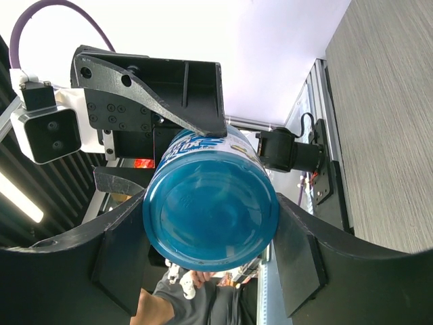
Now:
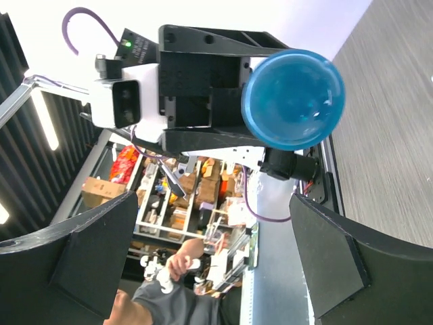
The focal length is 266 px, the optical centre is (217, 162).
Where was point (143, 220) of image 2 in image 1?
hidden
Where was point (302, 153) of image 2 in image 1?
[306, 140]
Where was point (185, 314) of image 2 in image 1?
[205, 306]
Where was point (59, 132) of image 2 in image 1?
hidden
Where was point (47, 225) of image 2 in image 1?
[81, 221]
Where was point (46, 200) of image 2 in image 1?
[76, 197]
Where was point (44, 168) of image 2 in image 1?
[71, 167]
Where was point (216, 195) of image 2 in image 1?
hidden
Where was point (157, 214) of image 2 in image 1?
hidden
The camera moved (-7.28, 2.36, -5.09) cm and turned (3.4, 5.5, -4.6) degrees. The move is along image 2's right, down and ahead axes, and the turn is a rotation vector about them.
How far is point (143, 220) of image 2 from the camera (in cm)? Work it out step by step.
In image 1: hidden, so can't triangulate
Depth ≈ 341.2 cm
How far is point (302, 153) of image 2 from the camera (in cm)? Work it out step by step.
In image 1: (306, 140)
Lens distortion: small
Corrected for the turn = (306, 140) rotated by (-3.4, -5.5, 4.6) degrees = (279, 162)
Disparity in x = 279 - 302 = -23 px
Pixels from centre = 279 - 217 = 62 px
Depth = (focal length * move right - pixels from centre * move ahead) / disparity = (266 * (-7.28) - 62 * (-5.09)) / (-23) = (-1936.48 - (-315.58)) / (-23) = -1620.9 / (-23) = 70.5 cm
